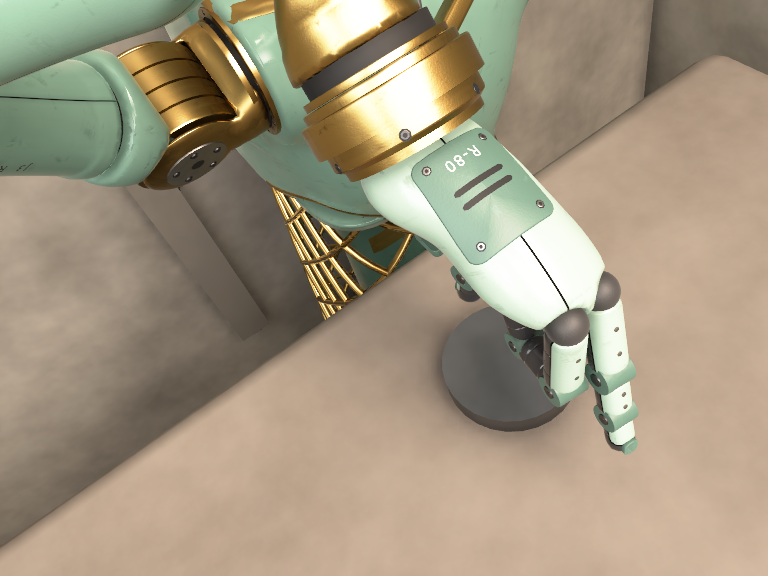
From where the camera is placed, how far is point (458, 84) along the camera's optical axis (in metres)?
0.208

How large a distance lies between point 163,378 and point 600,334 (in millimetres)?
921

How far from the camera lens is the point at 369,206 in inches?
23.80

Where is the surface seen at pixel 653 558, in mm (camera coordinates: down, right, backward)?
(114, 113, -281)

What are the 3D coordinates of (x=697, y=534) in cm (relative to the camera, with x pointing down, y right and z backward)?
(10.4, 13.3, -28.2)

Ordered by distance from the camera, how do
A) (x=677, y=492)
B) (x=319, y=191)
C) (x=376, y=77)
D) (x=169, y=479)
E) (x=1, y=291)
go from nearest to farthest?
(x=376, y=77) < (x=677, y=492) < (x=169, y=479) < (x=319, y=191) < (x=1, y=291)

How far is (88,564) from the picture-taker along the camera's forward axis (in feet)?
1.106

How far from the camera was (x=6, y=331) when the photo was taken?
83.6cm

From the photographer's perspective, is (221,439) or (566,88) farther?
(566,88)

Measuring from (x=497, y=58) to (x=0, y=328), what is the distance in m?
0.687

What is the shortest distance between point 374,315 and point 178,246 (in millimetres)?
571

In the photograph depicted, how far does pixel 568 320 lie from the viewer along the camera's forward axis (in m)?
0.219

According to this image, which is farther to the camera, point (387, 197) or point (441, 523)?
point (441, 523)

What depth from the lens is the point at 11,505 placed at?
1.026m

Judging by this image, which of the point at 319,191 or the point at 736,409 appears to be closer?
the point at 736,409

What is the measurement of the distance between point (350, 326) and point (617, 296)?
0.618ft

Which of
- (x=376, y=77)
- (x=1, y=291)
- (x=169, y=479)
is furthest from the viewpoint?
(x=1, y=291)

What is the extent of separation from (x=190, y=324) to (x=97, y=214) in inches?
9.85

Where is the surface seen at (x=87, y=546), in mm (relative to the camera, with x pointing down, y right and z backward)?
(133, -152, -343)

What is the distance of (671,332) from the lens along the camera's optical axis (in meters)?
0.338

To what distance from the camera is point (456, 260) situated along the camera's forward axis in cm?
22.6

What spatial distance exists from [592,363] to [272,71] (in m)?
0.291

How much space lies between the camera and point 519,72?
3.522 ft
